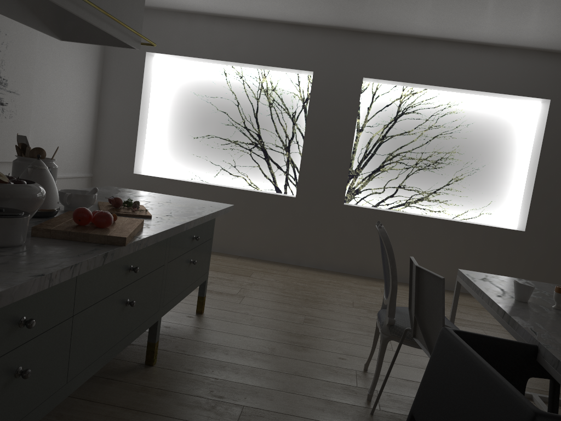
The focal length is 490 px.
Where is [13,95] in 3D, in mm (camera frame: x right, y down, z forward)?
(-2057, -886, 3749)

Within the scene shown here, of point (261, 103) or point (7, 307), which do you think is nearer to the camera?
point (7, 307)

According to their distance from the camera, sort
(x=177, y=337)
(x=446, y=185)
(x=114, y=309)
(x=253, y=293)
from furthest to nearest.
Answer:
1. (x=446, y=185)
2. (x=253, y=293)
3. (x=177, y=337)
4. (x=114, y=309)

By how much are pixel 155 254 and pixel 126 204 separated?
0.37m

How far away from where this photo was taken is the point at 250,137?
536 centimetres

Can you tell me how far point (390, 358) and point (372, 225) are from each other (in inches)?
84.9

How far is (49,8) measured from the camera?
221cm

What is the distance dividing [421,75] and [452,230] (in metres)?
1.53

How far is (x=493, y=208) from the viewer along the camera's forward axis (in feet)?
16.7

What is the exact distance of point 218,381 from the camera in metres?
2.28

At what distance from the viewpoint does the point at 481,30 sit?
4159 mm

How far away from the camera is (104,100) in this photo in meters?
5.10

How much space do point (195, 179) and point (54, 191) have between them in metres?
3.61

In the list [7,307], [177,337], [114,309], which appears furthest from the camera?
[177,337]

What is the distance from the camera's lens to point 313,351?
2.79 meters

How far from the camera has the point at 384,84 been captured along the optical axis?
5.12 m

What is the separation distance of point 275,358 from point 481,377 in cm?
146

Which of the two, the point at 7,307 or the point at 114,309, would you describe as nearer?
the point at 7,307

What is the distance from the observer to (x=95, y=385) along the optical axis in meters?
2.09

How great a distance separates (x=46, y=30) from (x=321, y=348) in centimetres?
218

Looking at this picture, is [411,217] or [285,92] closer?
[411,217]

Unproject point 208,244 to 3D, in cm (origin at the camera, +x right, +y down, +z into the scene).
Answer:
(-45, 21, 304)

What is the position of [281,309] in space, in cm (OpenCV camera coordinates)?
(1, 71, 347)
